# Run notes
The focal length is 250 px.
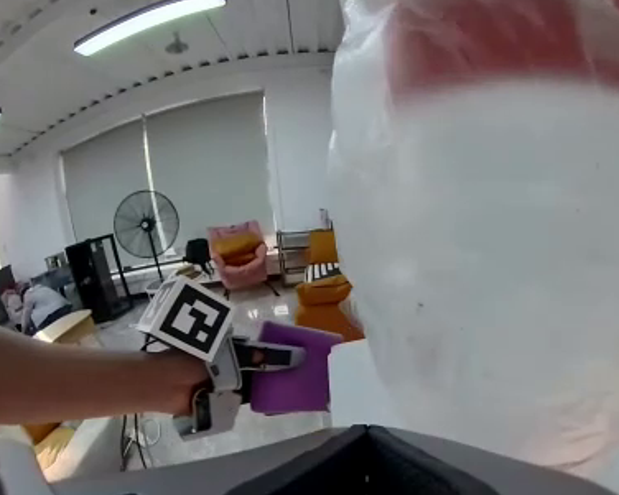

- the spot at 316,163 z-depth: 124.0 inches
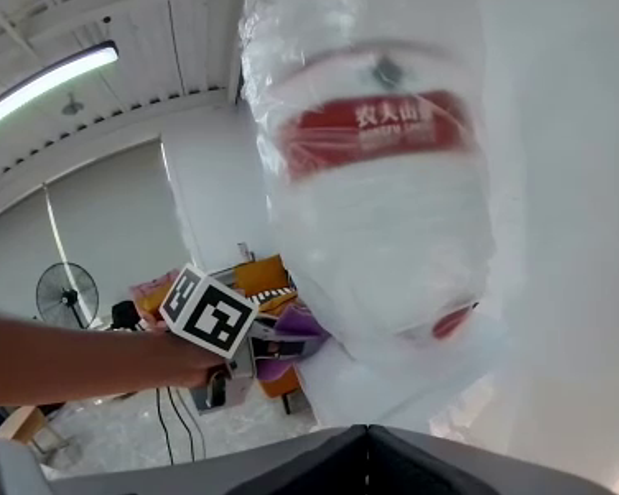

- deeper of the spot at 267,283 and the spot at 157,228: the spot at 157,228
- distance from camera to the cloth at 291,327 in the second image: 13.0 inches
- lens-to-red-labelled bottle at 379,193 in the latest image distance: 8.3 inches
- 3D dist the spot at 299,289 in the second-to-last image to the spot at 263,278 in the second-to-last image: 72.9 inches
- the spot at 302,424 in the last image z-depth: 47.3 inches
